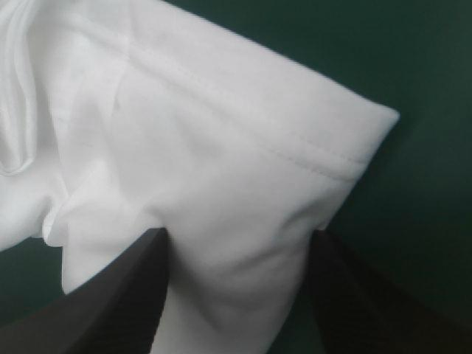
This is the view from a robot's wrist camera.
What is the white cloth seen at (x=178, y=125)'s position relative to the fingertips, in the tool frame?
Estimate: 2.0 cm to the left, 4.1 cm up and 1.5 cm forward.
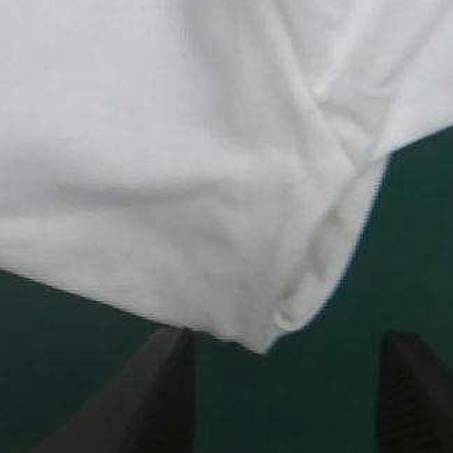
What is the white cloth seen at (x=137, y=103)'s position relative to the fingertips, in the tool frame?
Estimate: 3.5 cm to the left, 3.6 cm up and 5.8 cm forward.
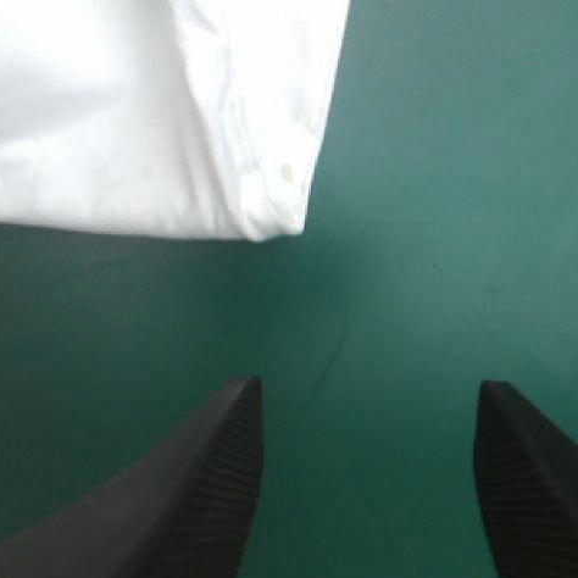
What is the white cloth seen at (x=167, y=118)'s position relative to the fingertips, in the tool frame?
Estimate: 6.4 cm to the left, 4.8 cm up and 9.5 cm forward.
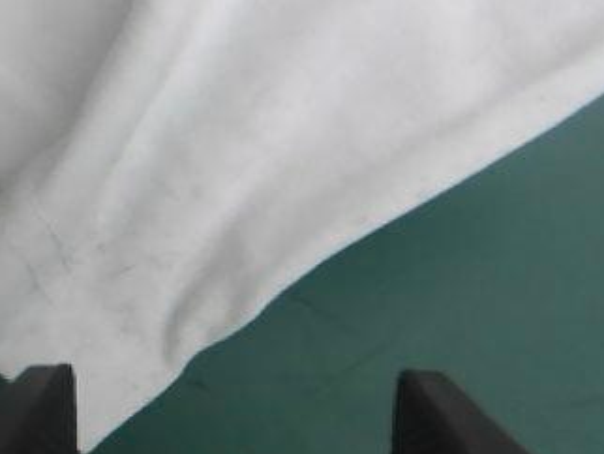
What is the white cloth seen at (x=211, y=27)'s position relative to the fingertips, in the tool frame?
Estimate: 0.4 cm to the left, 4.2 cm up and 6.3 cm forward.
